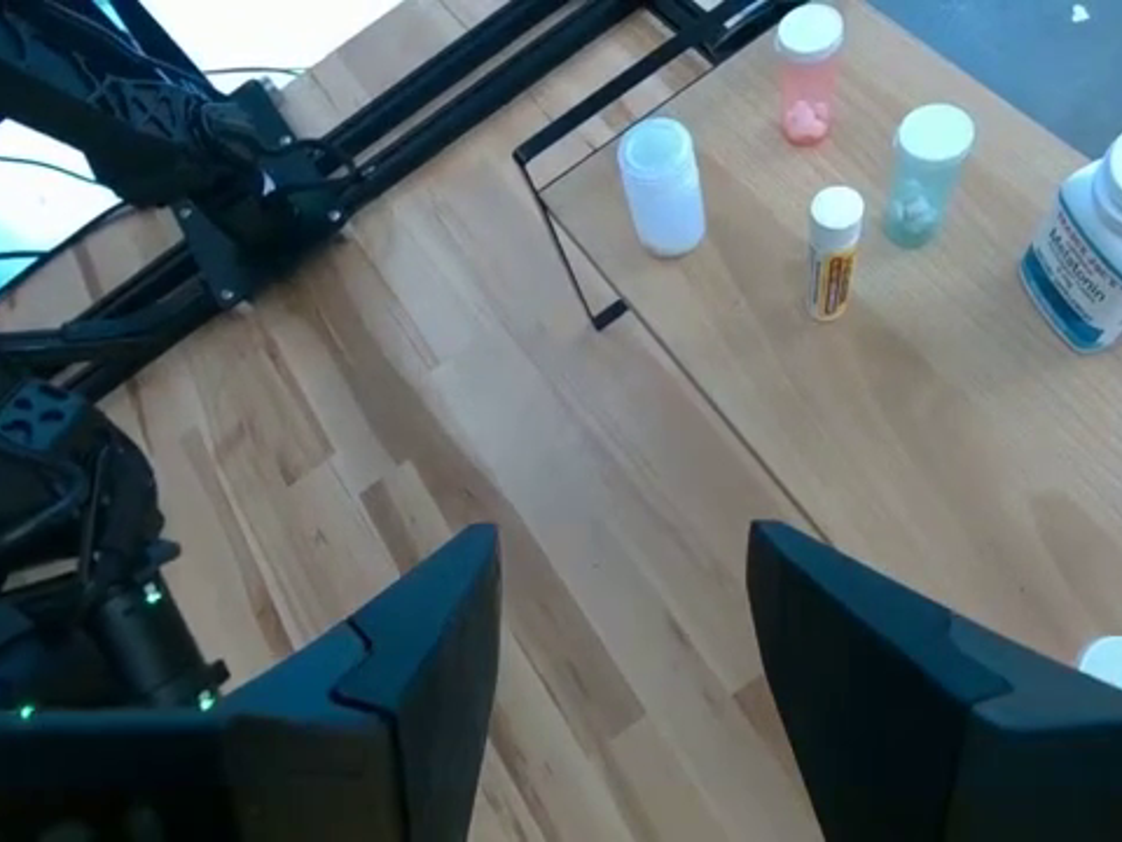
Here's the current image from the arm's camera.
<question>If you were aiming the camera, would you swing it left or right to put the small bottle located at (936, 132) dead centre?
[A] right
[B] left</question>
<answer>A</answer>
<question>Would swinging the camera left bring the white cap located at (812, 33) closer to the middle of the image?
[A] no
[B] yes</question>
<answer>A</answer>
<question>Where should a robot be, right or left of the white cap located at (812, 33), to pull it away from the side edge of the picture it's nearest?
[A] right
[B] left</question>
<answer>B</answer>
